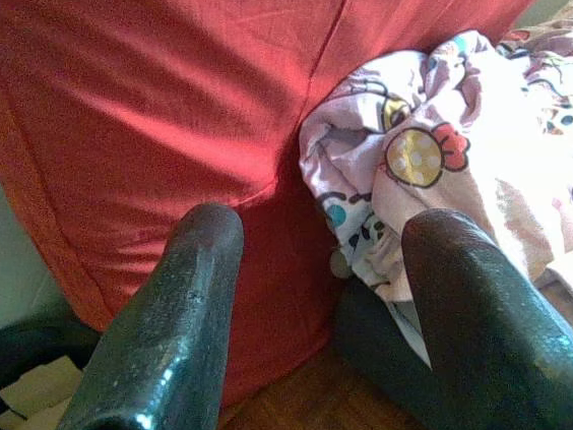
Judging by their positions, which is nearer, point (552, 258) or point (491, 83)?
point (552, 258)

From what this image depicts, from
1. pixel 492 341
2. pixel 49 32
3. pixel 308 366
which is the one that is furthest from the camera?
pixel 308 366

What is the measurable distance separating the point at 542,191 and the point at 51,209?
18.95 inches

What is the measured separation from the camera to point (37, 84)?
25.4cm

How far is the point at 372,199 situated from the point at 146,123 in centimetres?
27.2

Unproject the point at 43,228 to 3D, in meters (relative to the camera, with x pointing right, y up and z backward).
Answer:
(-0.220, -0.012, -0.377)

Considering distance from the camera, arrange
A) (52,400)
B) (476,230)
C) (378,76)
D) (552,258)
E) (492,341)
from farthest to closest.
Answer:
(52,400)
(378,76)
(552,258)
(476,230)
(492,341)

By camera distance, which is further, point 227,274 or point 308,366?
point 308,366

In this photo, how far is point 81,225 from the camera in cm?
37.5

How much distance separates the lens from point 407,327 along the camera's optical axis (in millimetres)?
579

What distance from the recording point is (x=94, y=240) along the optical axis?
15.57 inches

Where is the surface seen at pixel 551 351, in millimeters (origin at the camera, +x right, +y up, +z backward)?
(37, -19, -57)

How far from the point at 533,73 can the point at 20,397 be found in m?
0.955

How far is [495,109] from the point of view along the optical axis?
1.572ft

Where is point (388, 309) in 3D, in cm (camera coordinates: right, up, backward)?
(15.0, -13.9, -60.8)

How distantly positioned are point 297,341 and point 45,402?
1.342 feet

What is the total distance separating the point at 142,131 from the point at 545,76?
0.679m

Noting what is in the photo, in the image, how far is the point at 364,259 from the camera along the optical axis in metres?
0.545

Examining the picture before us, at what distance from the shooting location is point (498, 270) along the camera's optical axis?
2.77 inches

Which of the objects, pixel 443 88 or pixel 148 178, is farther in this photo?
pixel 443 88

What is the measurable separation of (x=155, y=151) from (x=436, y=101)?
1.106 feet

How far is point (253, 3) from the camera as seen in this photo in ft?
0.952

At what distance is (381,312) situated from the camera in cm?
61.6
